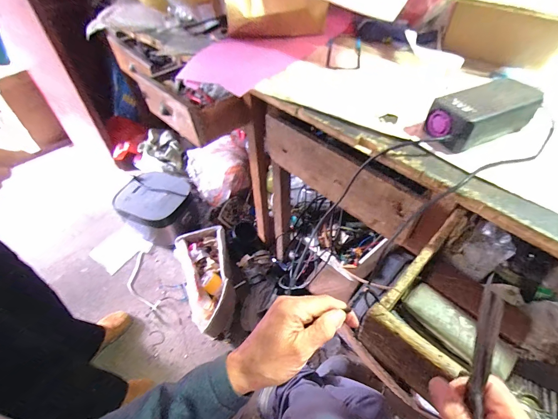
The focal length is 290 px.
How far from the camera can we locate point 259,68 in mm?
729

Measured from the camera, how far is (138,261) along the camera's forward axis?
126.3cm

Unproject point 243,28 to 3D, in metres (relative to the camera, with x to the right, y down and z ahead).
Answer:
(-0.086, -0.435, 0.696)

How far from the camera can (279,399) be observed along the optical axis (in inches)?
27.71

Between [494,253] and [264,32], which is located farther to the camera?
[264,32]

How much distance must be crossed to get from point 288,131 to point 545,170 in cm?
45.8

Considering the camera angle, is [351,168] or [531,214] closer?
[531,214]

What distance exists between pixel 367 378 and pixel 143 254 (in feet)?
3.31

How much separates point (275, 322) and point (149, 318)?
0.96 meters

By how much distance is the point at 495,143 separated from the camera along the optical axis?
1.526 ft

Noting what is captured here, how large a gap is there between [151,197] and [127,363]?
2.025 ft

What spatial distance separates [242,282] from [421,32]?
96.8 centimetres

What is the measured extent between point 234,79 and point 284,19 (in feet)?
0.66

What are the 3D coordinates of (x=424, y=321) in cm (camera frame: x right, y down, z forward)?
(22.0, 16.9, 43.8)

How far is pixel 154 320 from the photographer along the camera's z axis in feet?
3.57

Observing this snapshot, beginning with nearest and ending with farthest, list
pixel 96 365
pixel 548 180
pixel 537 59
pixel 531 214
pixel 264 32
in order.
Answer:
pixel 531 214
pixel 548 180
pixel 537 59
pixel 264 32
pixel 96 365

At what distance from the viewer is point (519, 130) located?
19.06 inches

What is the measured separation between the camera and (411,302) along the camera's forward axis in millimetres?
451

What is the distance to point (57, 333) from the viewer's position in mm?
909

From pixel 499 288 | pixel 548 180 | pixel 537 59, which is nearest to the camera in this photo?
pixel 548 180

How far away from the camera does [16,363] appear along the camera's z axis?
0.85 m

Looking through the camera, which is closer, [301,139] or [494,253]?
[494,253]

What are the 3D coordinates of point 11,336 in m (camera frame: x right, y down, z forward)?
(-0.757, 0.359, 0.819)
